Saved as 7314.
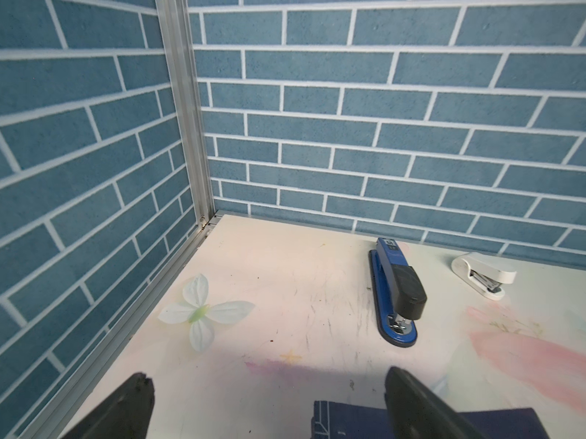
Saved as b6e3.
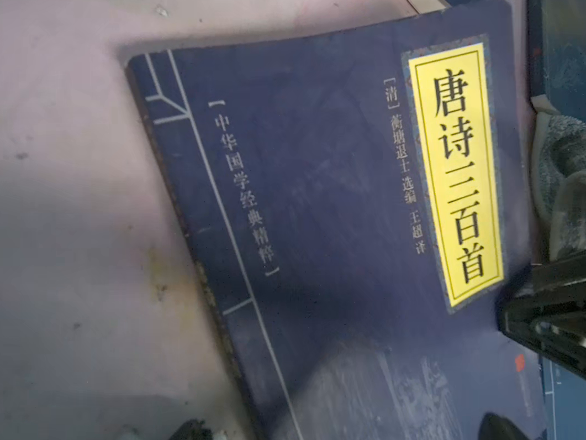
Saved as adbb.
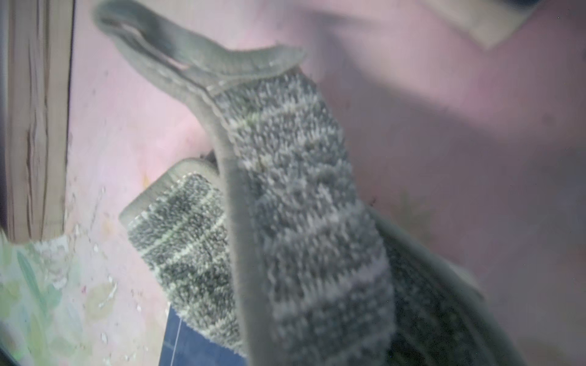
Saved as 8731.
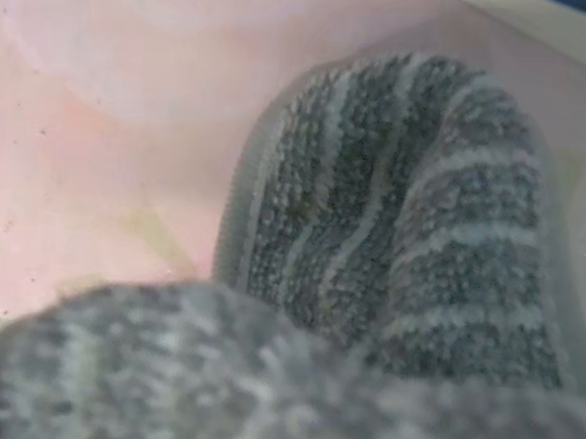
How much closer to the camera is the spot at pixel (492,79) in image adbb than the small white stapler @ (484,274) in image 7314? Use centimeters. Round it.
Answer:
28
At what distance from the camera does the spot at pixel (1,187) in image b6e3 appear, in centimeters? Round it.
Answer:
9
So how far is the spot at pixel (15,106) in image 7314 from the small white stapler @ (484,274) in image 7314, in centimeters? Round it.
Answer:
53
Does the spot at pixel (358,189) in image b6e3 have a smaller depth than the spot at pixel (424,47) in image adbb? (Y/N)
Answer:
N
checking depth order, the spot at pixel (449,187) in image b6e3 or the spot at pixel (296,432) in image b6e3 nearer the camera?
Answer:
spot at pixel (296,432) in image b6e3
